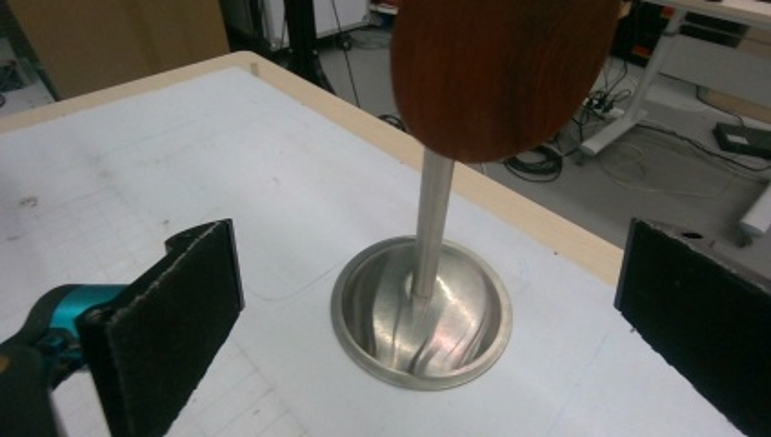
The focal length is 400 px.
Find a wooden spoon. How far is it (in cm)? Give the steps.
Location: (497, 59)
Opposite edges: (393, 81), (593, 81)
Span in pixels = 593 - 393 = 200 px
Physical span: about 7.2 cm
Distance = focal length * physical span / span in pixels = 400 * 7.2 / 200 = 14.4 cm
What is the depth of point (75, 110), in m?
0.580
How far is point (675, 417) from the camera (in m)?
0.264
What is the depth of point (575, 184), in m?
1.493
